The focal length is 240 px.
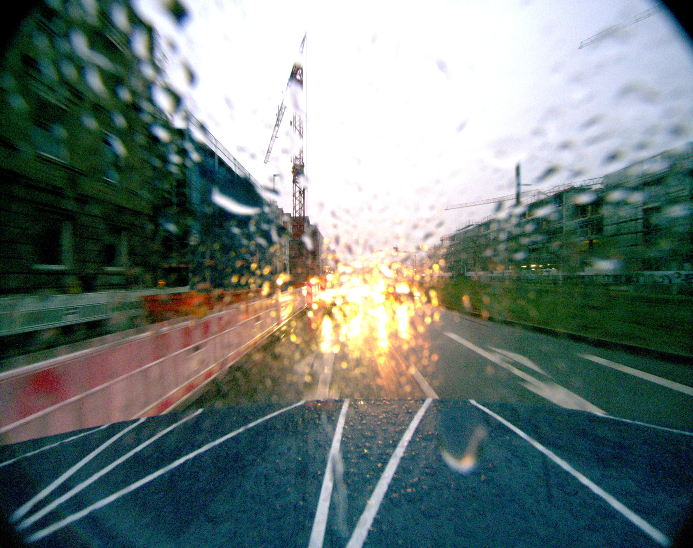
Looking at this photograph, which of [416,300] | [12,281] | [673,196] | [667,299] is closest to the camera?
[12,281]

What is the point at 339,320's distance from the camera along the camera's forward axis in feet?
35.5

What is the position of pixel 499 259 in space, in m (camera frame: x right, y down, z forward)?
(39.88, -4.61, 63.95)

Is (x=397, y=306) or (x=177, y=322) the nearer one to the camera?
(x=177, y=322)

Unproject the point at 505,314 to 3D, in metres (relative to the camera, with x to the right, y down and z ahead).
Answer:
(6.03, 1.43, 9.34)

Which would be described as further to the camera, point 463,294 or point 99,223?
point 463,294

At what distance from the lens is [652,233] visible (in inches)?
1586

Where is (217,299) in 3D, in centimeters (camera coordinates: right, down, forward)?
(-327, 57, 612)

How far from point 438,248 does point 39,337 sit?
31000 mm

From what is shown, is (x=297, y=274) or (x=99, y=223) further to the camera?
(x=297, y=274)

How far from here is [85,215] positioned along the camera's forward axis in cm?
877

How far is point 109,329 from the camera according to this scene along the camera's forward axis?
24.2 ft

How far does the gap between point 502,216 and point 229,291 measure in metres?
79.7

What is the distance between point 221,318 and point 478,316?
8.11 m

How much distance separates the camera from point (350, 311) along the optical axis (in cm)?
1102

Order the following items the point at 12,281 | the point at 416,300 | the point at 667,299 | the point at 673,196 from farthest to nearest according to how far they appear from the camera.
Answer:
1. the point at 673,196
2. the point at 667,299
3. the point at 416,300
4. the point at 12,281

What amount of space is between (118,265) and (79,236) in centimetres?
231

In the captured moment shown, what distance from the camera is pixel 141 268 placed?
1113cm

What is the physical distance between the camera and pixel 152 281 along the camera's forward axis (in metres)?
11.8

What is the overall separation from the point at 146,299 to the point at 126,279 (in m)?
2.58

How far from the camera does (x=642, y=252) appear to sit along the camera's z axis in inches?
1515

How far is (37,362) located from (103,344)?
1204 millimetres

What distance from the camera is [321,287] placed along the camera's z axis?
18.3 meters
